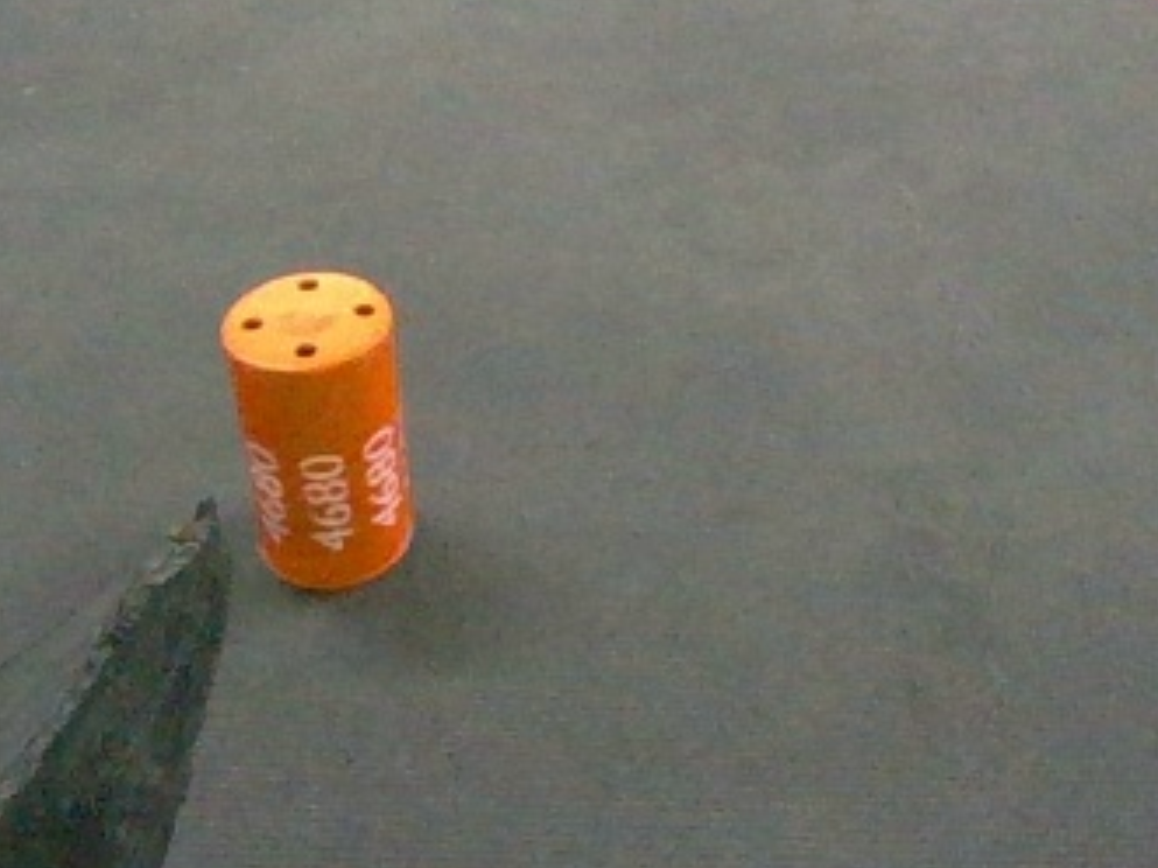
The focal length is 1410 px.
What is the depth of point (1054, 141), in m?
0.670
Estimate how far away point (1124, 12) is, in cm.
82.8
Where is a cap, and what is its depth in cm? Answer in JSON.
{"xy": [313, 320], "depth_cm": 37.4}
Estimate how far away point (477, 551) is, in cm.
41.3
